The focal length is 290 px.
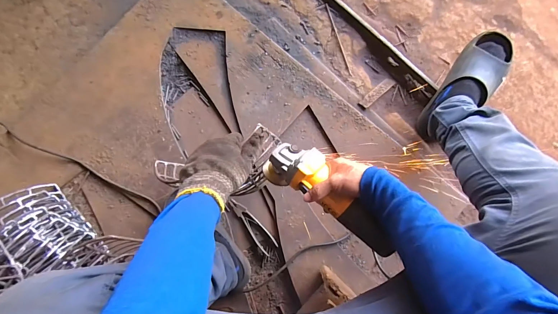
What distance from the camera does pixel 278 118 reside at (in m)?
0.743

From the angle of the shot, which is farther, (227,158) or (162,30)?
(162,30)

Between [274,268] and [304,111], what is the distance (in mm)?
403

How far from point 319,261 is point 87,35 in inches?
35.27

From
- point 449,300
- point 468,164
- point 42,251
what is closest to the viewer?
point 449,300

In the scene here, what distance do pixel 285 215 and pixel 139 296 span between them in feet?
1.635

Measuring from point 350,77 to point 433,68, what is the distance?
0.234 meters

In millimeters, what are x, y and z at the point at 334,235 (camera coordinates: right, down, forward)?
(136, 191, 701)

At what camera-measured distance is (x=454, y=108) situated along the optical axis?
0.602 metres

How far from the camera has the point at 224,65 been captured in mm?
771

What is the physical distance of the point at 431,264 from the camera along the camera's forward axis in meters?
0.337

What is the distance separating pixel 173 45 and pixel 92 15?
0.940ft

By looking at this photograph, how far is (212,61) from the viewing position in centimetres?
77.5

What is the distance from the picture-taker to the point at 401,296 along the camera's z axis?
395 mm

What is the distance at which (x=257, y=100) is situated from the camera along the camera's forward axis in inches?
29.55

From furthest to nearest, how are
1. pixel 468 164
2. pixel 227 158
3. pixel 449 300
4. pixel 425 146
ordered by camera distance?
pixel 425 146, pixel 468 164, pixel 227 158, pixel 449 300

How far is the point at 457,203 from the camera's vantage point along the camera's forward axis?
0.675 meters

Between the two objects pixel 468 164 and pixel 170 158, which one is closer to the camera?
pixel 468 164

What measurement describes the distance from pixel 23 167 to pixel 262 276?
67.1 cm

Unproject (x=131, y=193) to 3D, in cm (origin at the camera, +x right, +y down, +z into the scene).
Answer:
(-37.6, 9.2, 73.1)

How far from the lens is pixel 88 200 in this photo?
0.737m

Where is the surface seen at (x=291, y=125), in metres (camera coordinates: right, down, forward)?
(0.031, -0.082, 0.744)

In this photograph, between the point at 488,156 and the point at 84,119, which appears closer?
the point at 488,156
